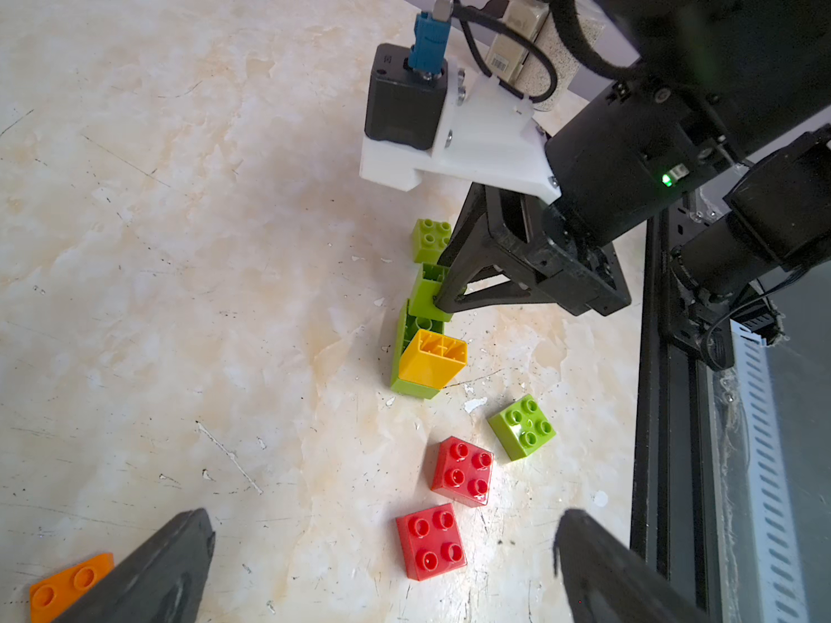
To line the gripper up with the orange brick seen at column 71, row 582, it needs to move 14.7 centimetres left.
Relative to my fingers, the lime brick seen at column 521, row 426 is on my right.
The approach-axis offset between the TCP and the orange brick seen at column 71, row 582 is 4.5 centimetres.
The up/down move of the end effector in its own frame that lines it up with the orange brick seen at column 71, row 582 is 9.8 centimetres down.
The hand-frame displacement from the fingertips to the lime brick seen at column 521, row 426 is 10.2 centimetres right, 9.4 centimetres down and 14.1 centimetres forward.
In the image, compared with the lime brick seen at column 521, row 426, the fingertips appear lower.
